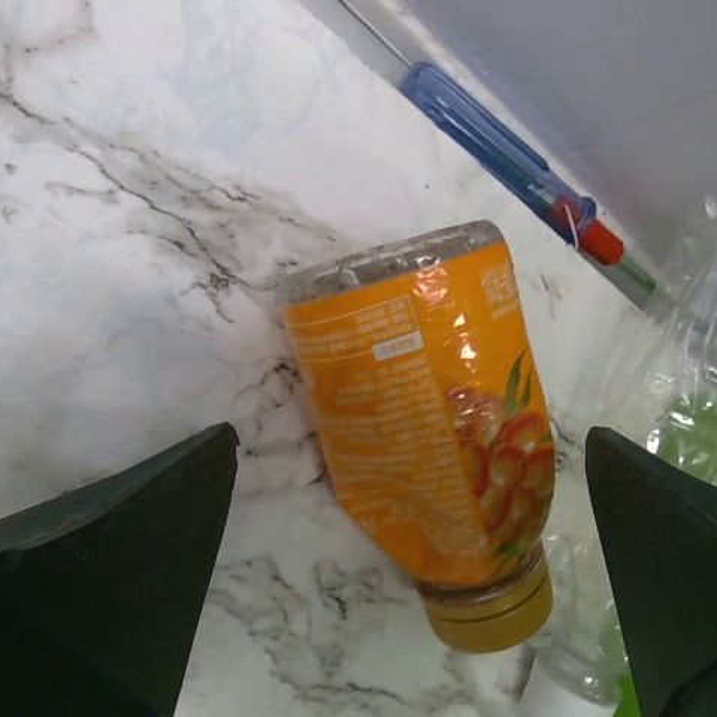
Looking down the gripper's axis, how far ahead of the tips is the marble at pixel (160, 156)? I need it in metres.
0.06m.
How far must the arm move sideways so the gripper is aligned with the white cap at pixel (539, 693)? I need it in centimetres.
Right by 4cm.
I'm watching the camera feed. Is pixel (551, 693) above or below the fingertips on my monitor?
Below.
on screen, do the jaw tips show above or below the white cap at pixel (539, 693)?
Above.
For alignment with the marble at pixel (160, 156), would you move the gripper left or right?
Left.
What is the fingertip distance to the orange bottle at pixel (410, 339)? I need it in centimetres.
3cm.
